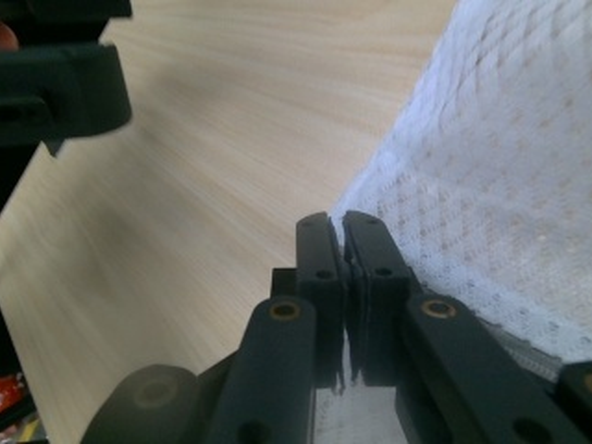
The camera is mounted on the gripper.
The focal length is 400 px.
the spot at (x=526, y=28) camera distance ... 10.7 cm
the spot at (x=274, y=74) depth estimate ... 18.1 cm
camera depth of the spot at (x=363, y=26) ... 15.8 cm
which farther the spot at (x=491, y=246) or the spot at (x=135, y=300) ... the spot at (x=135, y=300)
